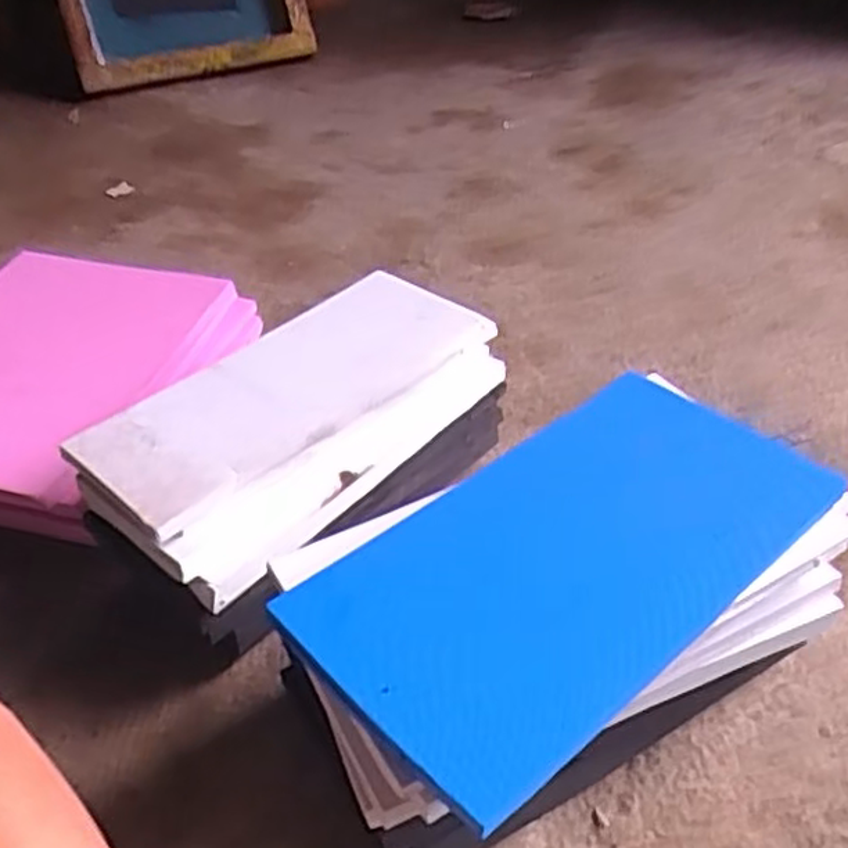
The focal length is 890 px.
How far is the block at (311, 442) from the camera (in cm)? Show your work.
Opposite edges: (133, 544), (454, 303)
Physical size: about 28.2 cm
Size in the image = sqrt((454 - 133)^2 + (544 - 303)^2) = 401 px
Depth = focal length * physical size / size in the image = 890 * 28.2 / 401 = 62.6 cm
